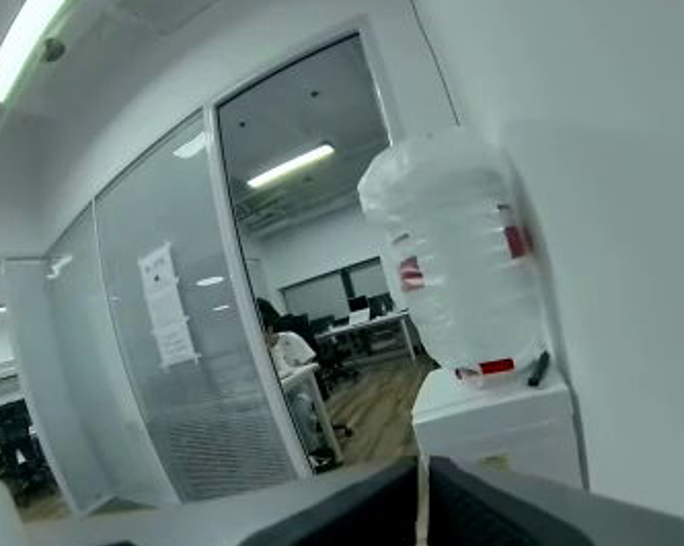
Operator: Order pixel [331, 196] and pixel [397, 29] by distance to the camera: which is closest?
A: pixel [397, 29] B: pixel [331, 196]
Robot: A
Operator: Give the depth of pixel [366, 183] relative to the camera.
A: 566 millimeters B: 1192 millimeters
Robot: A
Operator: pixel [553, 427] further from lens than pixel [586, 150]
A: No B: Yes
Robot: B
